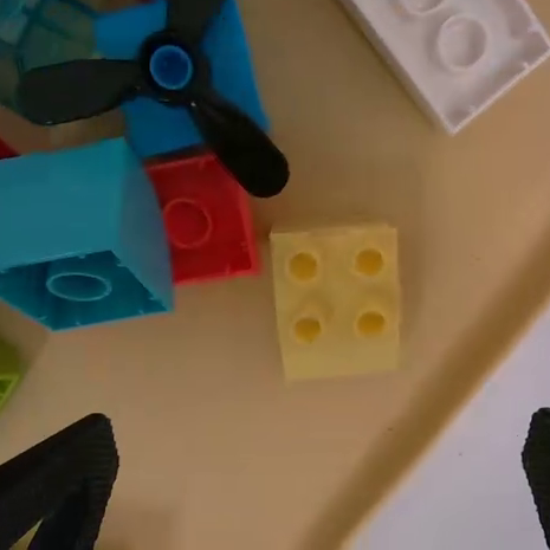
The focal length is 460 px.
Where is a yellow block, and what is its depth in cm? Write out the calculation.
Position in the image: (338, 302)
Edge pixels: (332, 226), (343, 375)
Size in pixels = √((343 - 332)² + (375 - 226)²) = 149 px
Actual size ≈ 4.2 cm
Distance from the camera = focal length × actual size / size in pixels = 460 × 4.2 / 149 = 13.0 cm
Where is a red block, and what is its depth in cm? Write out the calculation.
Position in the image: (200, 215)
Edge pixels: (191, 158), (219, 276)
Size in pixels = √((219 - 191)² + (276 - 158)²) = 121 px
Actual size ≈ 3.2 cm
Distance from the camera = focal length × actual size / size in pixels = 460 × 3.2 / 121 = 12.2 cm
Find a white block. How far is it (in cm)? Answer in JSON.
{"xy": [452, 43], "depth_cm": 11.4}
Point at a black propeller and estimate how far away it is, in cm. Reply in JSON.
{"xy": [221, 125], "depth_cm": 10.4}
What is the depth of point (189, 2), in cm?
9.9
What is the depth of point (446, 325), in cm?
14.5
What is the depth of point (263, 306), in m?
0.141
